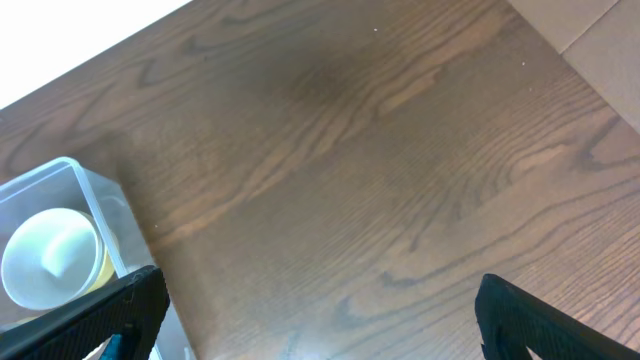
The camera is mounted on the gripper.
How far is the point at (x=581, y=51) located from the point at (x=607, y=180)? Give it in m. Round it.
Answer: 0.19 metres
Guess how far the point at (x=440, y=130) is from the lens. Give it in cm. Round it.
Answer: 46 centimetres
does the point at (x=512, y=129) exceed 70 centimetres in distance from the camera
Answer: no
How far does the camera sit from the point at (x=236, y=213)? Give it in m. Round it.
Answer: 0.45 metres
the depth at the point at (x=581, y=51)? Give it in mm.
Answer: 471 millimetres
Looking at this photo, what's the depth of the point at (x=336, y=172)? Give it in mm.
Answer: 456 millimetres
